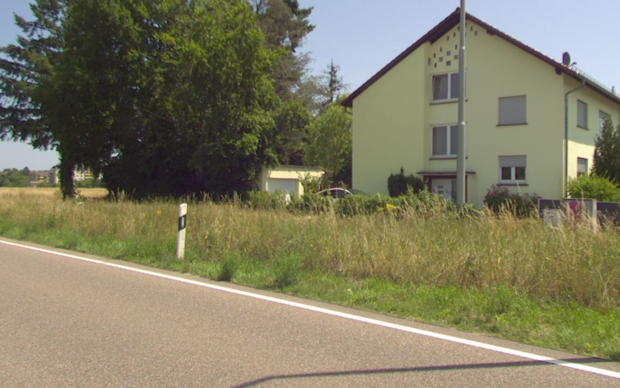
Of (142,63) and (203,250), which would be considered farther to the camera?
(142,63)

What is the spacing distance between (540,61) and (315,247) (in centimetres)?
1896

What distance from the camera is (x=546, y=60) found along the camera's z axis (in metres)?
22.7

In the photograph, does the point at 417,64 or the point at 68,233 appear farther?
the point at 417,64

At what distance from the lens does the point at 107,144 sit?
36.3m

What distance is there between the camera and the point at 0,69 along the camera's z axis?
44.4m

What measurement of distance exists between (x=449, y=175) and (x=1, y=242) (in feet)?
61.5

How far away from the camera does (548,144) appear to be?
23.5 m

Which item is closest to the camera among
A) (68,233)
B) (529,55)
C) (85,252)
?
(85,252)

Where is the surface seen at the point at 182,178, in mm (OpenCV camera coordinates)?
(-7958, -987, 33795)

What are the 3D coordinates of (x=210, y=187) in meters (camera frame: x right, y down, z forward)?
(-5.73, -0.39, 31.09)

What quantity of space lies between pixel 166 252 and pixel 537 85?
63.9 ft

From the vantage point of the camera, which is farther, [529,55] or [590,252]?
[529,55]

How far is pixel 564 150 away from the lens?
76.0 feet

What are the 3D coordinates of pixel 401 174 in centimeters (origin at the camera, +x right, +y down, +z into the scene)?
(480, -100, 2775)

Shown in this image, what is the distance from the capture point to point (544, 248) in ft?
22.4

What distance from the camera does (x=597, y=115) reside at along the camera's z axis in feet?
90.4

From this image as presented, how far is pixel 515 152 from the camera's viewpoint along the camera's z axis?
80.2ft

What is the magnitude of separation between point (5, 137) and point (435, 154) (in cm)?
3560

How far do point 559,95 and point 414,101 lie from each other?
7036 mm

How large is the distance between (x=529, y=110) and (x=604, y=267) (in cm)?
1957

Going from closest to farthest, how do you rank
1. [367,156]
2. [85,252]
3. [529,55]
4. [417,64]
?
[85,252], [529,55], [417,64], [367,156]

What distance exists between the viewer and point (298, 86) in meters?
44.0
